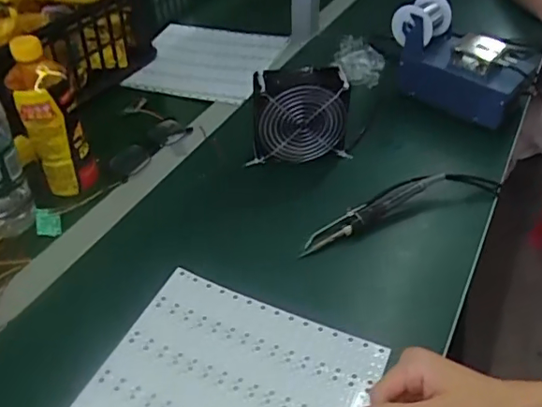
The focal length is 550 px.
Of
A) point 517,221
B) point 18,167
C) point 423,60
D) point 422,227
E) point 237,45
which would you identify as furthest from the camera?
point 517,221

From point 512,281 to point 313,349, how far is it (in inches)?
49.36

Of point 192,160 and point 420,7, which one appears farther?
point 420,7

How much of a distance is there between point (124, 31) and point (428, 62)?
19.48 inches

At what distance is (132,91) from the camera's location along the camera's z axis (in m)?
0.883

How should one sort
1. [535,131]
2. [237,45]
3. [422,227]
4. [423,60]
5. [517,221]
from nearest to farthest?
[422,227] → [423,60] → [237,45] → [535,131] → [517,221]

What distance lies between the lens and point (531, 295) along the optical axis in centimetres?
161.7

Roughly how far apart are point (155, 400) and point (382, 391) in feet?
0.662

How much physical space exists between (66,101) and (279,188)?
28.3 cm

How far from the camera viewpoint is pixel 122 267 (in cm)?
65.9

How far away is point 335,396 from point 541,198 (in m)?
1.299

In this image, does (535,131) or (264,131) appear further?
(535,131)

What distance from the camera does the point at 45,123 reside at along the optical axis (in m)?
0.637

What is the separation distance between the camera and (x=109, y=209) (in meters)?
0.712

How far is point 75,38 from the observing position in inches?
32.07

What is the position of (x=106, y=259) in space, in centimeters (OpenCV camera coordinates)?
(-19.0, 6.4, 64.4)

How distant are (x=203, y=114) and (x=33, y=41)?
291 mm

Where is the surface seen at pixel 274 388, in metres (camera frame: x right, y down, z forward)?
(0.004, 0.170, 0.503)

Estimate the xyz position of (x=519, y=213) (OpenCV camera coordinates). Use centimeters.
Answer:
(69.9, 2.8, 150.9)

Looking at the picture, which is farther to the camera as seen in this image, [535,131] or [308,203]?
[535,131]

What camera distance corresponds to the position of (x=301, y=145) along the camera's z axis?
2.429 feet

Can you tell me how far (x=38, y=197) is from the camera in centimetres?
67.4

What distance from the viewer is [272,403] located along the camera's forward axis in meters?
0.492
